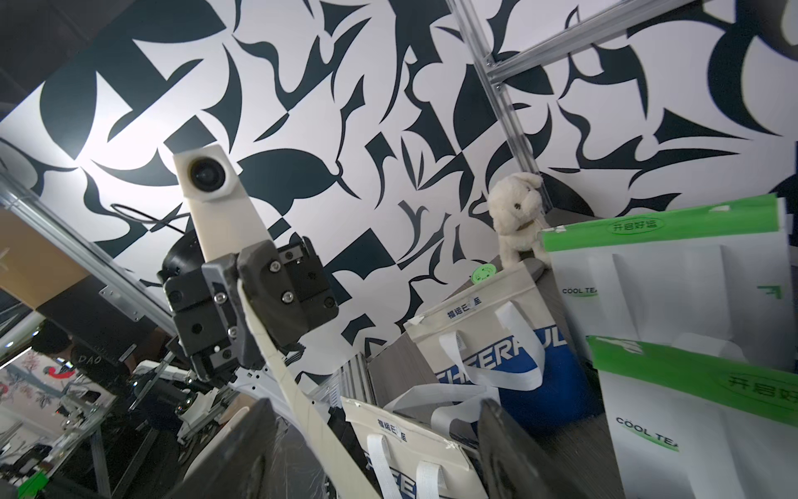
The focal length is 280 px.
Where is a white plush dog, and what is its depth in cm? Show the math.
Pixel: (513, 198)
Edge pixels: (494, 226), (543, 218)
Apparent size = sqrt((543 - 494)^2 + (226 - 218)^2) = 50 px
Physical size: about 12.1 cm
Depth = focal length * physical size / apparent size = 280 * 12.1 / 50 = 67.8 cm
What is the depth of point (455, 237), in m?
0.86
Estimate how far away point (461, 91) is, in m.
0.73
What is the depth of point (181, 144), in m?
0.62
